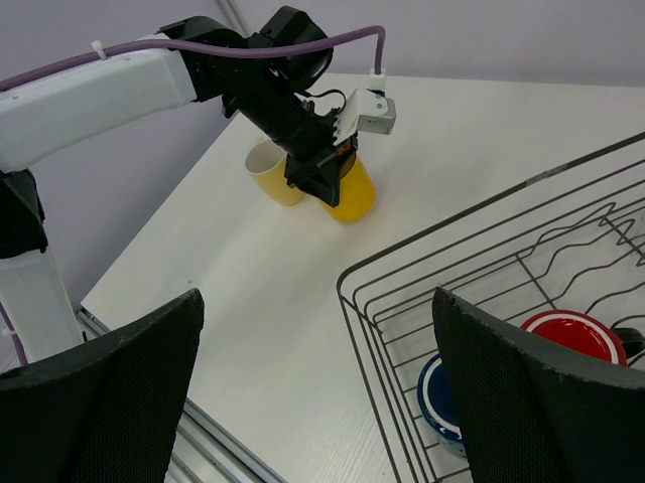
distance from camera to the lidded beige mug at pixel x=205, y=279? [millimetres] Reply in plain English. This image doesn't seem to have a lidded beige mug in it.
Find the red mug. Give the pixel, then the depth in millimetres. x=569, y=337, 329 millimeters
